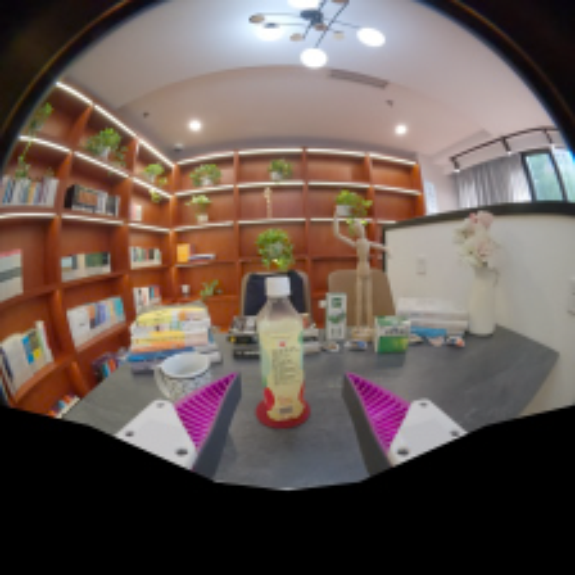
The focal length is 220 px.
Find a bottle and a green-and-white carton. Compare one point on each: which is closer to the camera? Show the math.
Bottle: at (281, 327), depth: about 26.5 cm
Green-and-white carton: at (391, 332), depth: about 49.4 cm
Depths: 26.5 < 49.4
Closer: bottle
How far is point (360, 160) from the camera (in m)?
2.522
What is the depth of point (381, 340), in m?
0.505
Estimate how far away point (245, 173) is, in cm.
245.3
